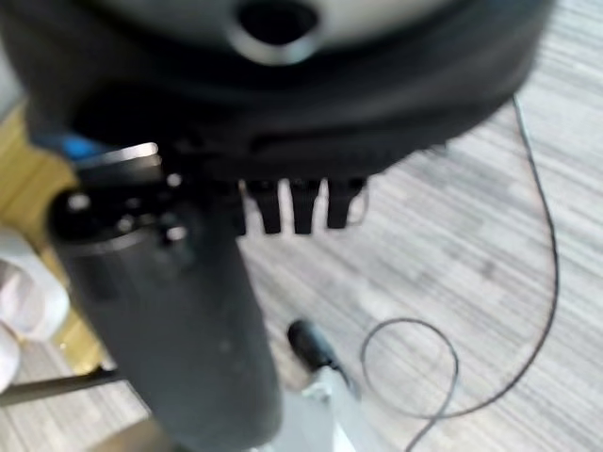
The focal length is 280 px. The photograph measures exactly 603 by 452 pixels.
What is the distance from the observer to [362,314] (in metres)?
0.561

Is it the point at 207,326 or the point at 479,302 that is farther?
the point at 479,302

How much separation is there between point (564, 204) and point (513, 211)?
0.282 ft

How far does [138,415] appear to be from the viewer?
0.613m

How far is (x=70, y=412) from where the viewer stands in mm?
654

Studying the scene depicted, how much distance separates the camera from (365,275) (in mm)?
580

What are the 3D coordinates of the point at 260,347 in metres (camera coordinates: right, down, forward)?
(-0.010, 0.030, 0.074)

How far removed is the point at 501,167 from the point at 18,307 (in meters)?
0.854

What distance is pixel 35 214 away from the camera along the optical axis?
1.535 ft

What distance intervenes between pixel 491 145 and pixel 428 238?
0.239 metres

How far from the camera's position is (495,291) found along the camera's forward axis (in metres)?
0.519

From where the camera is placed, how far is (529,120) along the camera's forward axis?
1.909 ft

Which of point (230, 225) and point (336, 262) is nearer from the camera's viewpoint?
point (230, 225)

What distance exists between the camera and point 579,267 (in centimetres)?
49.5

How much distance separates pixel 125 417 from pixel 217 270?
2.539ft

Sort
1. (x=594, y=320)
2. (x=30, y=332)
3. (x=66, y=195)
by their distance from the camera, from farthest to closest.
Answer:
(x=594, y=320)
(x=30, y=332)
(x=66, y=195)

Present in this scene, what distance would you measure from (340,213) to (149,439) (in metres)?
0.101

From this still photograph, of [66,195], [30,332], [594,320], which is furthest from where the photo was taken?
[594,320]

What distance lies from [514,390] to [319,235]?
17.24 inches

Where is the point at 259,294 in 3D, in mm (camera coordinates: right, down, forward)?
(-87, 132, 623)

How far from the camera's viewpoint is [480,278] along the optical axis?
53.1cm

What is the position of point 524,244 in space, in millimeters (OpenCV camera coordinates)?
(420, 19, 527)

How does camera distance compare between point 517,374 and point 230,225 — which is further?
point 517,374
